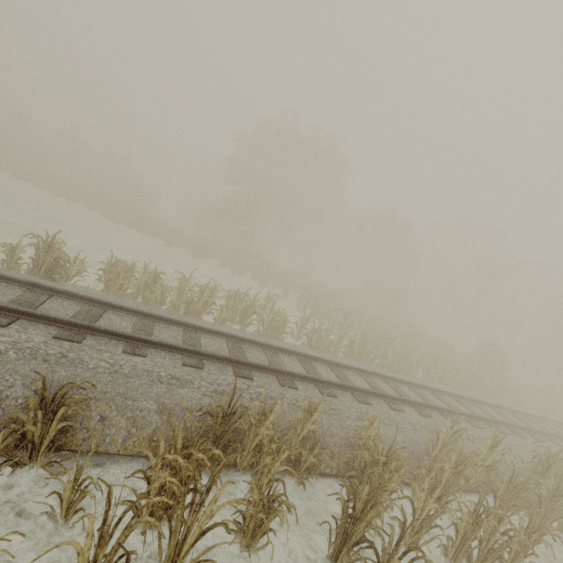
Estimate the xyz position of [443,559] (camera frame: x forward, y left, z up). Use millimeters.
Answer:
(5485, -3032, -5189)

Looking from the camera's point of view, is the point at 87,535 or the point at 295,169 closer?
the point at 87,535

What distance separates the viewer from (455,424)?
7221 millimetres

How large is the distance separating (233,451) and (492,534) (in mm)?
4706

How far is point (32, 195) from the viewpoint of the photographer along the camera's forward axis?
84.2 feet

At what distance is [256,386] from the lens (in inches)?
273

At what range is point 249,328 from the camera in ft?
46.0

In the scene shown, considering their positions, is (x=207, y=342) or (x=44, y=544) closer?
(x=44, y=544)

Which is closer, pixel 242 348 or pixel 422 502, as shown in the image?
pixel 422 502

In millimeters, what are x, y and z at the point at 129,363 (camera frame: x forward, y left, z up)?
(5885, 2989, -1625)

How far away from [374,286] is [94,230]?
24.7 meters

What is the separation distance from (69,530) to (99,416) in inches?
58.0

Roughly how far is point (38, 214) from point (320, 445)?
23454 mm

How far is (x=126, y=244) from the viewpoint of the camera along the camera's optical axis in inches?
821

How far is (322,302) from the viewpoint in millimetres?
21514

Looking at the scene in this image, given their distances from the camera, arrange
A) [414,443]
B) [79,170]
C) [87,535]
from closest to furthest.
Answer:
1. [87,535]
2. [414,443]
3. [79,170]

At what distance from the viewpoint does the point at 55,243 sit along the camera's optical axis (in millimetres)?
9307

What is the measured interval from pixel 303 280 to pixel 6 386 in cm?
2406

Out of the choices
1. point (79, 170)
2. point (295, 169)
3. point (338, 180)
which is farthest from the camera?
point (79, 170)

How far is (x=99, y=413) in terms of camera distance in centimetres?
476

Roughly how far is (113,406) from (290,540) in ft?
11.8

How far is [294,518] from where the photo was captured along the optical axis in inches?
204

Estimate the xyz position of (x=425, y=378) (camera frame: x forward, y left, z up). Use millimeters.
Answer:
(14856, -7289, -4884)
